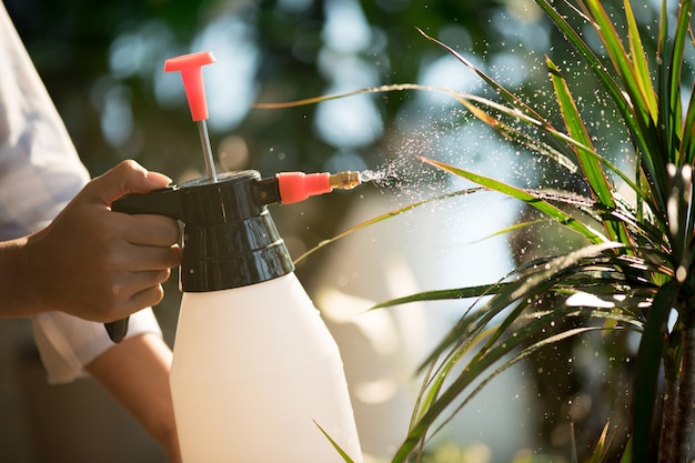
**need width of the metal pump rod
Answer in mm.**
5 mm

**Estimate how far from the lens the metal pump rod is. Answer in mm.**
761 mm

